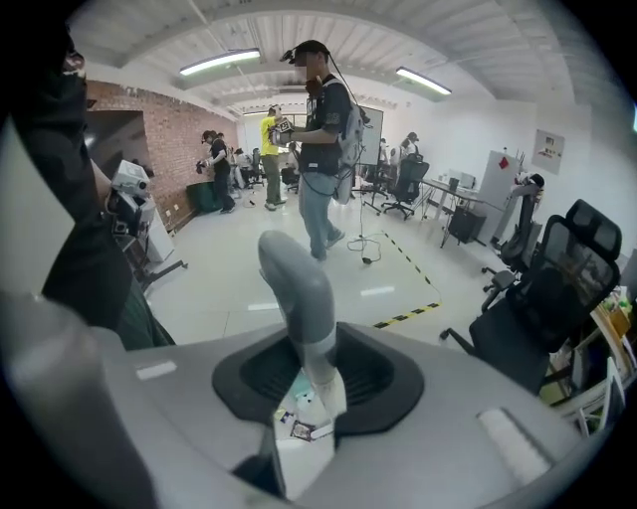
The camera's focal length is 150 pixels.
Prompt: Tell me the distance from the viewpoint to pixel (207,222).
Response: 8.1 feet

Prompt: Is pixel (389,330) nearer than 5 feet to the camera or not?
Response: yes

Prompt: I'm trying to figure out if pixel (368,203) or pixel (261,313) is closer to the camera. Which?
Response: pixel (261,313)

